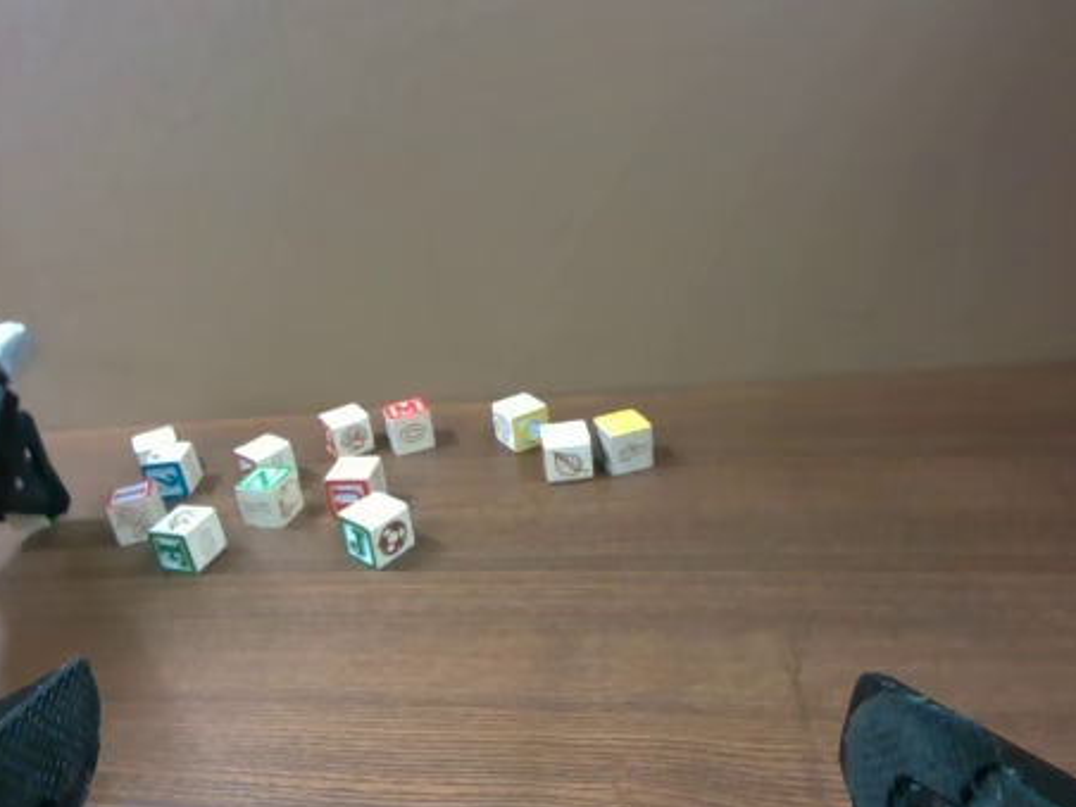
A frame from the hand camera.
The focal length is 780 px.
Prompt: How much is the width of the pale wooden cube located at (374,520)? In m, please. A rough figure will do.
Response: 0.04 m.

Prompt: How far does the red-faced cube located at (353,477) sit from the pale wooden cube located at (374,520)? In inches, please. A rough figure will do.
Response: 2 in.

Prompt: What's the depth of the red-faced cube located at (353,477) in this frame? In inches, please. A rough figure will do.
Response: 19 in.

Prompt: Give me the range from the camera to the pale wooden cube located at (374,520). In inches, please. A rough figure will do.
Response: 17 in.

